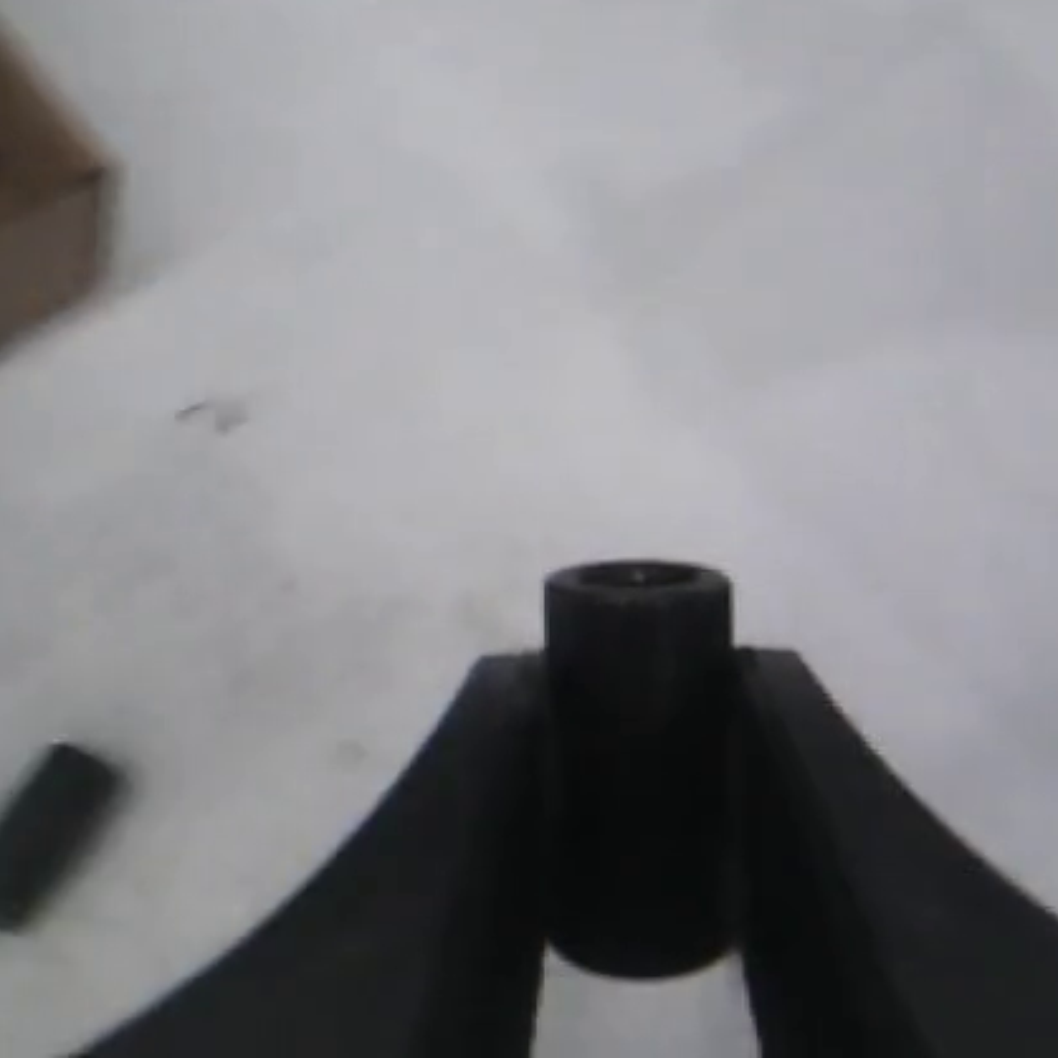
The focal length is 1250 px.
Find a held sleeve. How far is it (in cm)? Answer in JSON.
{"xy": [639, 606], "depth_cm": 10.7}
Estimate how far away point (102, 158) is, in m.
0.266
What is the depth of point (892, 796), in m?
0.089
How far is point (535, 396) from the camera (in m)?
0.340
